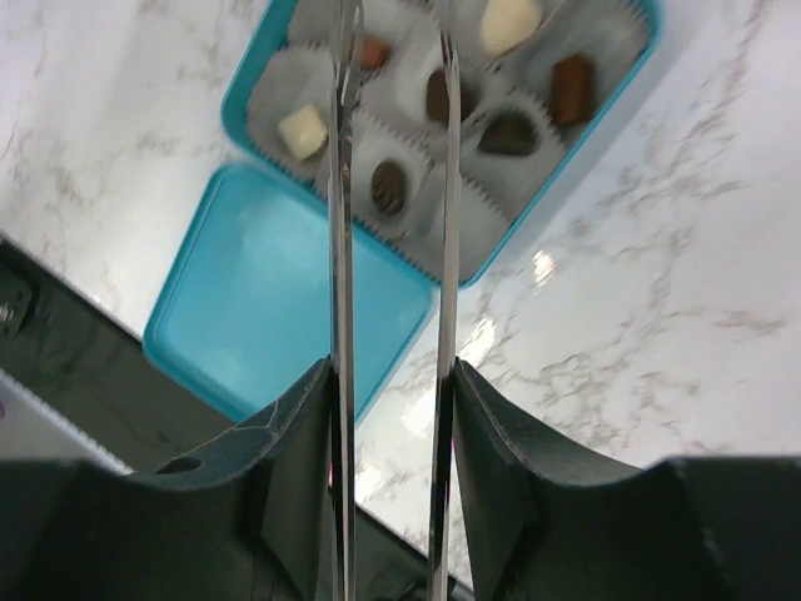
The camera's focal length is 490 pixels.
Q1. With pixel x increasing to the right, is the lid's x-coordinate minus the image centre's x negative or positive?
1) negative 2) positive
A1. 1

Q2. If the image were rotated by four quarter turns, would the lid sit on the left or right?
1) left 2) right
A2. 1

